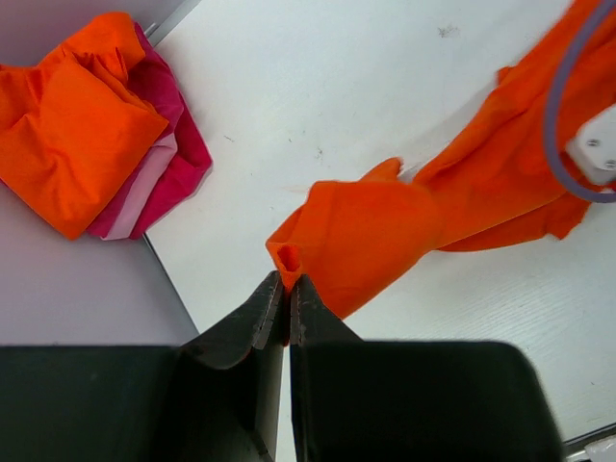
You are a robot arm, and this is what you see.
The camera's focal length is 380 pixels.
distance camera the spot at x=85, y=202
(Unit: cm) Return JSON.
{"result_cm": 44.9}
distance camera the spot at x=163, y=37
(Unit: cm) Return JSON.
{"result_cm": 54.8}
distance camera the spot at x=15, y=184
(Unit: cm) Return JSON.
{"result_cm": 42.1}
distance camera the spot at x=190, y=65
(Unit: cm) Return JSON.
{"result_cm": 53.1}
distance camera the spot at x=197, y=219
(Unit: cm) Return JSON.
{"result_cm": 53.7}
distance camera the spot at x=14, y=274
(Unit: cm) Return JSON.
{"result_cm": 40.0}
